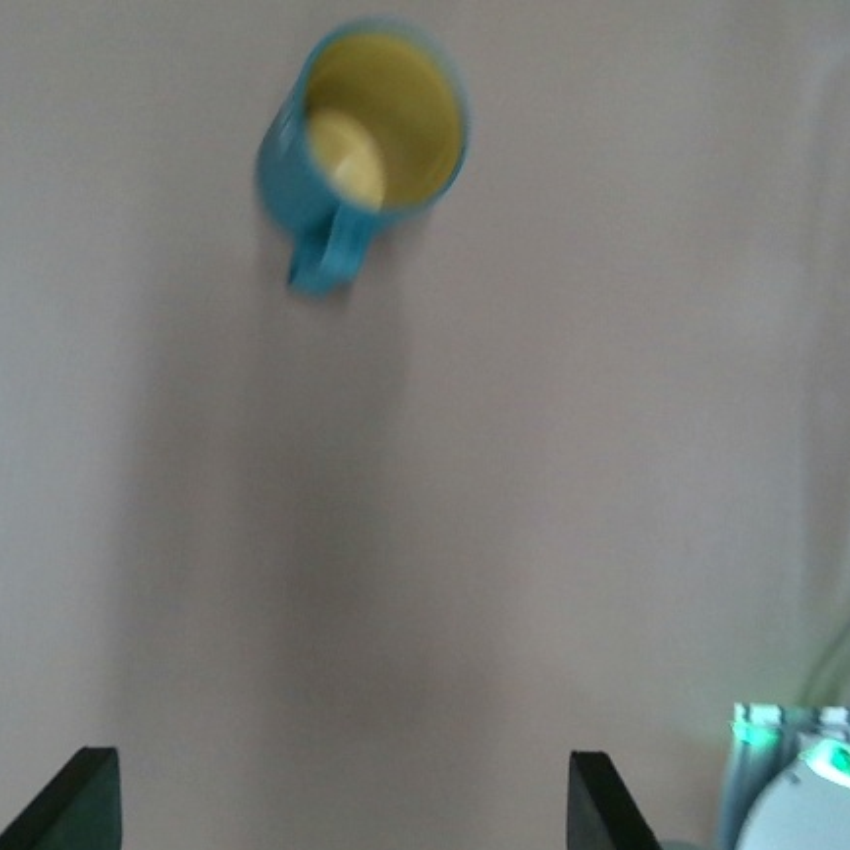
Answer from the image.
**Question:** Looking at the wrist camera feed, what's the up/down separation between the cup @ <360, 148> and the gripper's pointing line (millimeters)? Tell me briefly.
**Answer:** Jog 216 mm up.

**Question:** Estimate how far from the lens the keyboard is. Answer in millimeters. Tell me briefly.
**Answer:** I don't see any keyboard in this image.

